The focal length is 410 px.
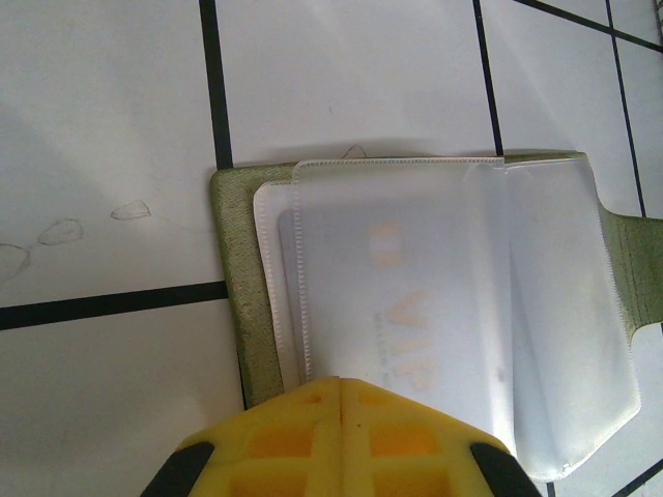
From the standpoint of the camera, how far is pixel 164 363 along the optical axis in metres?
0.084

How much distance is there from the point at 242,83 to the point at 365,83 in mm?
37

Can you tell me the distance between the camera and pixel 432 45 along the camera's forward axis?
134 mm

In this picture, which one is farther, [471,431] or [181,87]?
[181,87]

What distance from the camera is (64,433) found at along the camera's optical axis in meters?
0.074

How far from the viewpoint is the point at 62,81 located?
8.0cm

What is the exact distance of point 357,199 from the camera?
9.7 cm

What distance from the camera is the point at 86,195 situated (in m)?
0.080

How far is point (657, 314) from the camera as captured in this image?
0.173 meters

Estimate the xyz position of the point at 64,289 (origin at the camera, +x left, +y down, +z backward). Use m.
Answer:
(0.050, 0.007, -0.076)

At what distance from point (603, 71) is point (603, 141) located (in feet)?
0.115

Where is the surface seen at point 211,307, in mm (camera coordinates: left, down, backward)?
(26, 12, -90)

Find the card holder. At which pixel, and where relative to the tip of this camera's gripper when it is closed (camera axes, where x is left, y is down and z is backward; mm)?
(434, 311), offset (-25, -19, -10)

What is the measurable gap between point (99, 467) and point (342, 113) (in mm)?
98

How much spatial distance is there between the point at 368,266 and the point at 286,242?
0.020 m

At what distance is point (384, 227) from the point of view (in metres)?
0.099

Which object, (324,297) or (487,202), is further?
(487,202)

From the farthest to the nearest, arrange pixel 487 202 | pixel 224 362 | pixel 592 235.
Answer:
pixel 592 235
pixel 487 202
pixel 224 362
